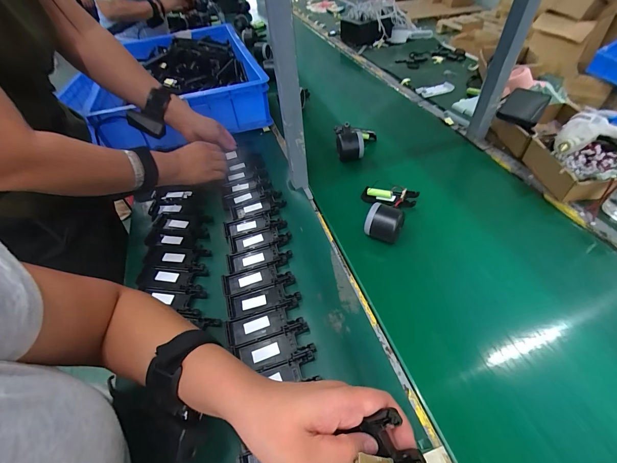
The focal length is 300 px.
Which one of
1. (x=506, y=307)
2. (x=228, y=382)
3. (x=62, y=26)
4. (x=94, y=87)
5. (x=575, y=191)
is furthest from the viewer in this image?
(x=94, y=87)

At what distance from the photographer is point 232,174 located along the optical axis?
666mm

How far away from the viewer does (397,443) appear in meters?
0.215

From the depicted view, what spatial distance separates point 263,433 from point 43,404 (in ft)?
0.454

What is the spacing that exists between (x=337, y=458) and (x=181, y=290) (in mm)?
343

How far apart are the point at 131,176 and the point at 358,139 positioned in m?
0.448

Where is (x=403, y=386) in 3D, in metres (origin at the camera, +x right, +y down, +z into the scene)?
(0.116, 0.188, 0.362)

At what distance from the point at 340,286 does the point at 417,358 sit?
444 mm

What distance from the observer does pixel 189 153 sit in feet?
1.757

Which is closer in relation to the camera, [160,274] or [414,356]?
[160,274]

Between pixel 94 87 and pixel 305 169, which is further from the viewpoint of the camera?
pixel 94 87

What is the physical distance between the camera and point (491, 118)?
656mm

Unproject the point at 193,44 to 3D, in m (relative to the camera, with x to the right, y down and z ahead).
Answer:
(-0.407, -0.662, 1.056)

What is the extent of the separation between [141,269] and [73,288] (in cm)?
22.8

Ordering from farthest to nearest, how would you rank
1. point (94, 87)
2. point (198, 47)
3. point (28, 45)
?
1. point (94, 87)
2. point (198, 47)
3. point (28, 45)

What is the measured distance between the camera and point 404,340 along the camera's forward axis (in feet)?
2.572

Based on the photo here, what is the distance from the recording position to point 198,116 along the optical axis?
64.0 centimetres

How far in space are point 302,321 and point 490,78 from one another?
601 mm

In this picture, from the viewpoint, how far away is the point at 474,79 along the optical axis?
0.934 m

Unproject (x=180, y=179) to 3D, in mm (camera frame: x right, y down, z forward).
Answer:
(-231, -94, 535)

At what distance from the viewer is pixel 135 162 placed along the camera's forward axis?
0.456 meters

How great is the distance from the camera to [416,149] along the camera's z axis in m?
0.710

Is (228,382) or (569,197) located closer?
(228,382)
